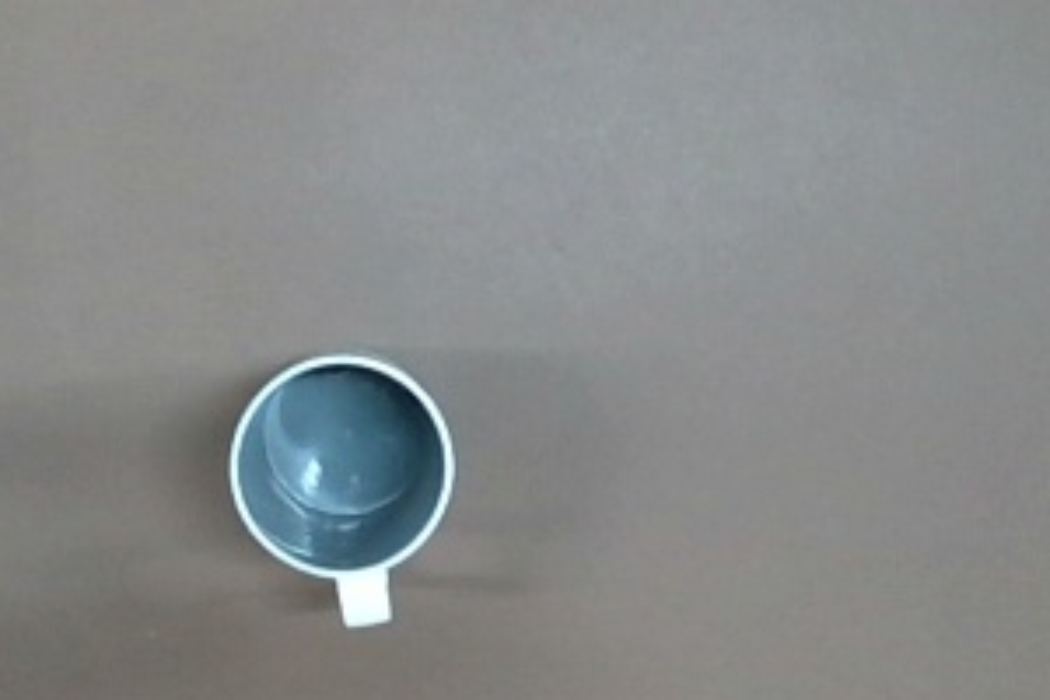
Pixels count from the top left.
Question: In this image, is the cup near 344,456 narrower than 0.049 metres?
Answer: No

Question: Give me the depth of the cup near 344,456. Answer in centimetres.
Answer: 59.8 centimetres.

